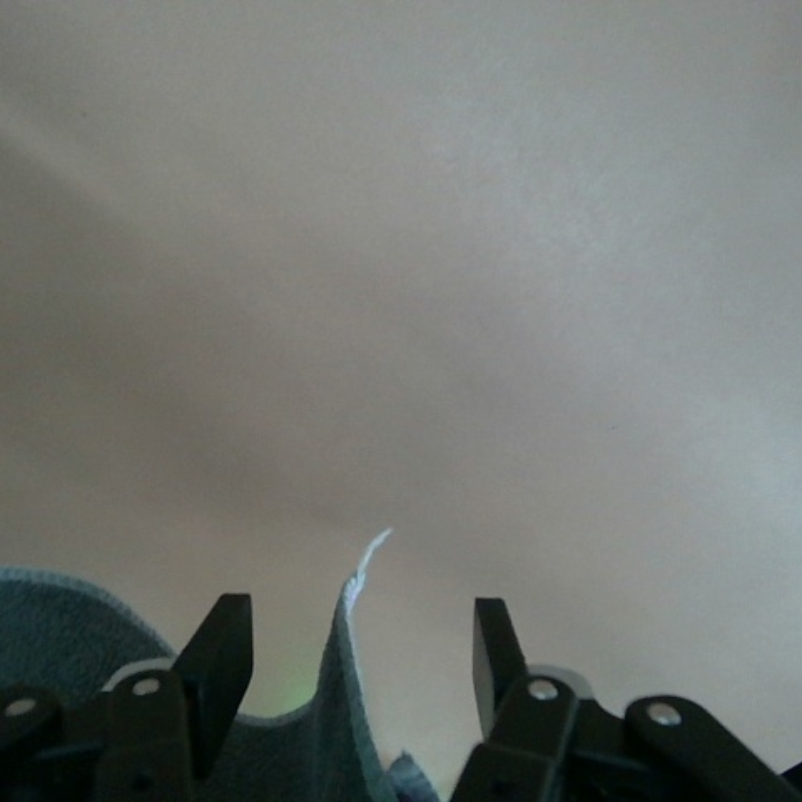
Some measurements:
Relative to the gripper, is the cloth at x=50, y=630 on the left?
yes

